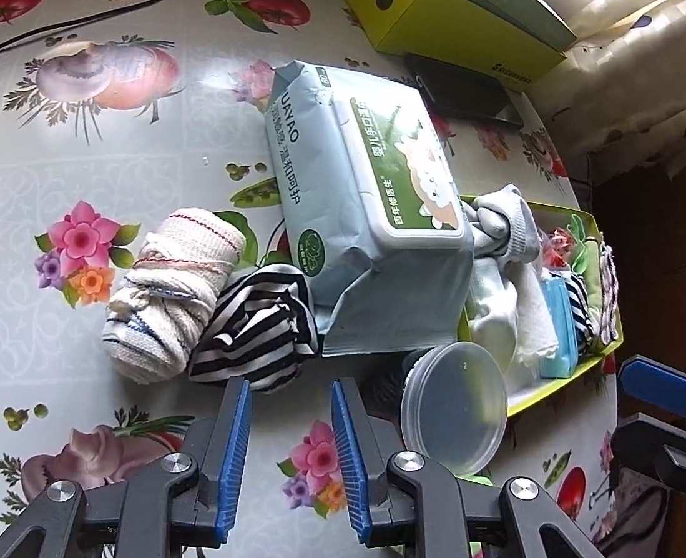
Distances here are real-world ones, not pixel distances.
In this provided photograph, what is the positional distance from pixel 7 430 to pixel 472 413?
243 millimetres

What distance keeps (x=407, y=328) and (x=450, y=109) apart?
24.0cm

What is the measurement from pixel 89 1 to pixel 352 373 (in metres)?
0.351

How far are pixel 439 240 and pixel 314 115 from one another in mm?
92

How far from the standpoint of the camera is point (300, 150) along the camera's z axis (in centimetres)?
19.8

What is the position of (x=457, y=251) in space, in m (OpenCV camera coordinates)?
(0.063, -0.015, 0.204)

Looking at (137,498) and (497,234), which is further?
(497,234)

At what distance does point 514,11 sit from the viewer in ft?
0.961

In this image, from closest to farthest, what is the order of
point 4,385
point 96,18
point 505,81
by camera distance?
point 4,385, point 96,18, point 505,81

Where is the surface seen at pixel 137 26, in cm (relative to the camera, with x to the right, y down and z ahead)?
(-14.7, -19.6, 21.4)

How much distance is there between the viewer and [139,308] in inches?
5.48

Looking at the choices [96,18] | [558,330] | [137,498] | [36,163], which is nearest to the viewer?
[137,498]

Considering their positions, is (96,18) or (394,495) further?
(96,18)

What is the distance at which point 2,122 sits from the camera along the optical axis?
152 mm

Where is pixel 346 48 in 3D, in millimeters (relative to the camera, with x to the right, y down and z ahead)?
(10, -212, 309)

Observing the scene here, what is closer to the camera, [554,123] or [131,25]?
[131,25]

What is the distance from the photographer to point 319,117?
0.189 m

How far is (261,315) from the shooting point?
17.6 cm

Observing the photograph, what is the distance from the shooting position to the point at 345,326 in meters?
0.188

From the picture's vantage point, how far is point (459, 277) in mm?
215

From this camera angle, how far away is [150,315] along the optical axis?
5.51 inches

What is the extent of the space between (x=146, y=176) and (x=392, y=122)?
143 mm

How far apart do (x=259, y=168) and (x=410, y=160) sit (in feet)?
0.308
